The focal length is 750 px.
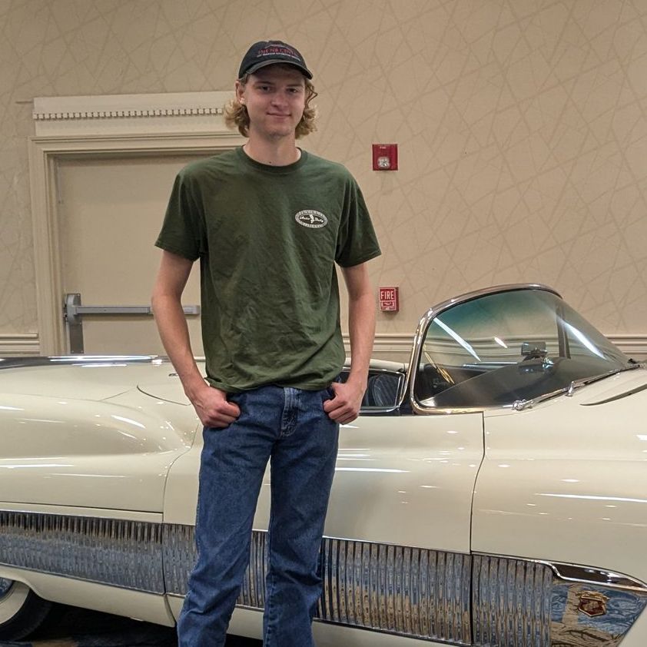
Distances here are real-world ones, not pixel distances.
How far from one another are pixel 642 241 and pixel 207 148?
8.76 ft

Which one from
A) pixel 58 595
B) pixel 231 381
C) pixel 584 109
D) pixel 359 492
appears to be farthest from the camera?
pixel 584 109

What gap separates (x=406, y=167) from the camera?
14.9ft

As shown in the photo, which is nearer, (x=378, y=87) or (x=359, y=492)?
(x=359, y=492)

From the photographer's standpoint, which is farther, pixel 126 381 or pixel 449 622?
pixel 126 381

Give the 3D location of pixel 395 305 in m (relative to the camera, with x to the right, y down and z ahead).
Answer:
(0.44, -0.11, 4.61)

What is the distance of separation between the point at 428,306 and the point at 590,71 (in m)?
1.64

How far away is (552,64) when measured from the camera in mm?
4332

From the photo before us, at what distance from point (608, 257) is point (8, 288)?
149 inches

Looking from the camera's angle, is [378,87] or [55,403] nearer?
[55,403]

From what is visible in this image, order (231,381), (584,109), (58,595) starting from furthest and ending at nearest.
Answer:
(584,109) → (58,595) → (231,381)

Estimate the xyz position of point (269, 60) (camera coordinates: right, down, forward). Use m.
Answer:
(-0.11, -0.53, 1.50)

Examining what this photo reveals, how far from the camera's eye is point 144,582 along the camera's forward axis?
200 centimetres

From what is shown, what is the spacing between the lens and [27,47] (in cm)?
473

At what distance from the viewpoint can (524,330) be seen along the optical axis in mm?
2225

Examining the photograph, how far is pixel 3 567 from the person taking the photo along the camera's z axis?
2207 mm

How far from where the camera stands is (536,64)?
171 inches

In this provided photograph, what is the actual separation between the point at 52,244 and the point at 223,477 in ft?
12.2

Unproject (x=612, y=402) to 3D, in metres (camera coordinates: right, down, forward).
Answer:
(0.72, 0.20, 1.87)

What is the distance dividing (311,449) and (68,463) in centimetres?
89

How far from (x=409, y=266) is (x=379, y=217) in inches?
13.9

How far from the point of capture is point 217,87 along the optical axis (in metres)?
4.62

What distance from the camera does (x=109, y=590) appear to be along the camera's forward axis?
2.06 m
